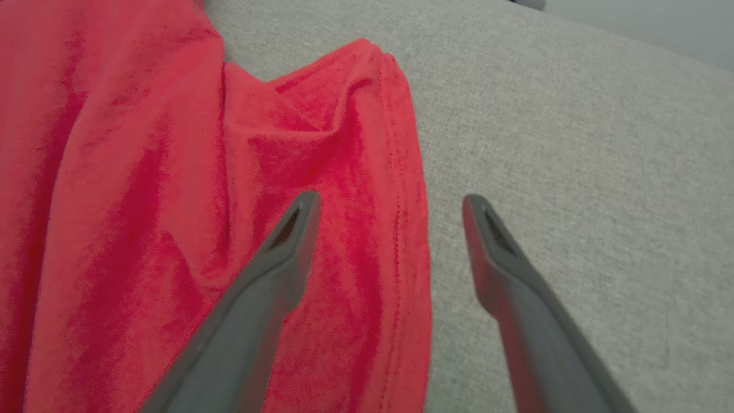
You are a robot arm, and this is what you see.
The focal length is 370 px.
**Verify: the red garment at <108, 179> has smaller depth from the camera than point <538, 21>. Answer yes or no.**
Yes

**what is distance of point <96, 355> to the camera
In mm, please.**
It's about 122 millimetres away.

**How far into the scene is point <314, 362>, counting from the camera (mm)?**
It's 124 millimetres away.

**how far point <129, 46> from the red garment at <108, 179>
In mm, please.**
Just about 69 millimetres.

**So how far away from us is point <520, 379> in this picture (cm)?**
Roughly 6.8 centimetres from the viewpoint.

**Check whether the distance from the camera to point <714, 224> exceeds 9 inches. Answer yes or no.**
No

